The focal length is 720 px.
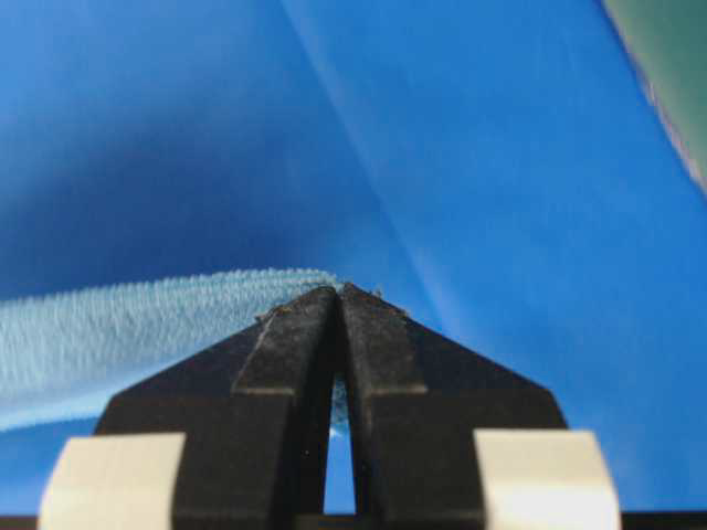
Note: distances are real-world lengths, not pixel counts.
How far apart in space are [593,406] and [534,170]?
113 millimetres

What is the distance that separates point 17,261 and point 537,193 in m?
0.234

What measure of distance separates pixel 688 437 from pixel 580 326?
0.071m

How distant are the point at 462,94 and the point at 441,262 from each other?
85mm

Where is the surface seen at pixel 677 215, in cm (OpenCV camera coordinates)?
(15.9, -2.9, 34.8)

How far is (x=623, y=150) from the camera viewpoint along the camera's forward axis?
0.351 metres

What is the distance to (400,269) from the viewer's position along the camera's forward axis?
32.7cm

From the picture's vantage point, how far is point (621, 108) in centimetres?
35.6

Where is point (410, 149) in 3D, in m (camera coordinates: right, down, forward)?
(0.029, -0.060, 0.340)

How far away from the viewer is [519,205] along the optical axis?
0.339 meters

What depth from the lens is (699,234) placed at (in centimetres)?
34.7

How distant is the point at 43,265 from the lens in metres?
0.302

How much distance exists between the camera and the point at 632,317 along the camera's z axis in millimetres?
335

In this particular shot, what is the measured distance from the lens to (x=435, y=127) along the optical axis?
13.52 inches

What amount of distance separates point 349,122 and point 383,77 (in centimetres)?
2.9

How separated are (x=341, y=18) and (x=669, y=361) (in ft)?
0.742

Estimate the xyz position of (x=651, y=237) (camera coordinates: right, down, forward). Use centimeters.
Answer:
(14.5, -1.8, 34.3)

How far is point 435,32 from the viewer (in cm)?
35.4
